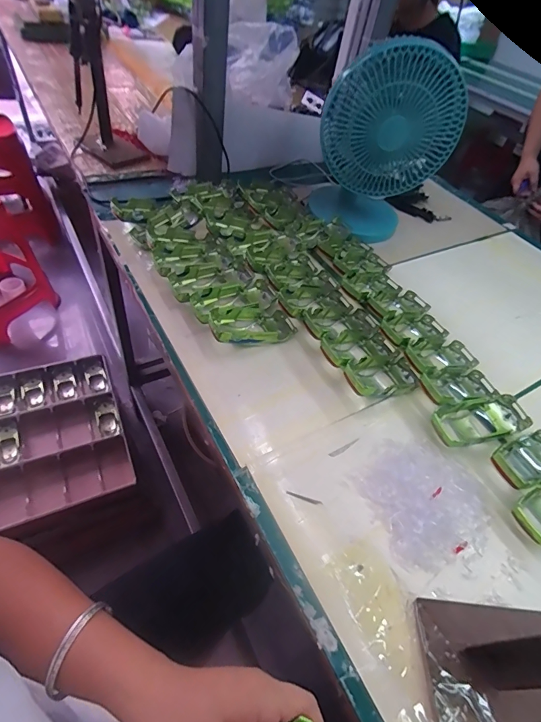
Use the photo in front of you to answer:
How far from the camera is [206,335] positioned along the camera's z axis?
552mm

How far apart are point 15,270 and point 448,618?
76.37 inches

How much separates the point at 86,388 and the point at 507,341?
1059 millimetres

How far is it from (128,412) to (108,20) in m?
1.457

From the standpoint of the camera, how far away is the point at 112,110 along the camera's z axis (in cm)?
101.1

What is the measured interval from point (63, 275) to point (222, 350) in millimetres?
1525

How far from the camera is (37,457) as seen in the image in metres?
0.965

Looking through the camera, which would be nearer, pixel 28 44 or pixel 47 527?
pixel 47 527

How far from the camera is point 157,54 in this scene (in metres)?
1.372

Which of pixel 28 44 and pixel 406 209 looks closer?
pixel 406 209

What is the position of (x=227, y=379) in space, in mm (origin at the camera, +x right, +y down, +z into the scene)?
(-58, 25, 510)

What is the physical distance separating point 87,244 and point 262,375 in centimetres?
117.3

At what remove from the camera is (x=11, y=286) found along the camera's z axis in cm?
155.5

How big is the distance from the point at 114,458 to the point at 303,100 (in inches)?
45.35

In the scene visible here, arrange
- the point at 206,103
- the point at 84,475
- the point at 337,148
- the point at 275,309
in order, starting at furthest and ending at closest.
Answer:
the point at 84,475, the point at 206,103, the point at 337,148, the point at 275,309

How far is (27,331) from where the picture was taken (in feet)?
5.542

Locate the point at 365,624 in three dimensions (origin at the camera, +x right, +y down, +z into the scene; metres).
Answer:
(0.087, 0.242, 0.353)

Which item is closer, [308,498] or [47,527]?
[308,498]

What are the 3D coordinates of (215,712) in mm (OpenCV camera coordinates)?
(-32, 203, 222)

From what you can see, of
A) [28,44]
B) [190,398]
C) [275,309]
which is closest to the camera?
[190,398]

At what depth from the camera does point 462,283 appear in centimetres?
74.1

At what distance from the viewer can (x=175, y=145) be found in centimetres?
80.3

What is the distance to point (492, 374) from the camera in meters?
0.570
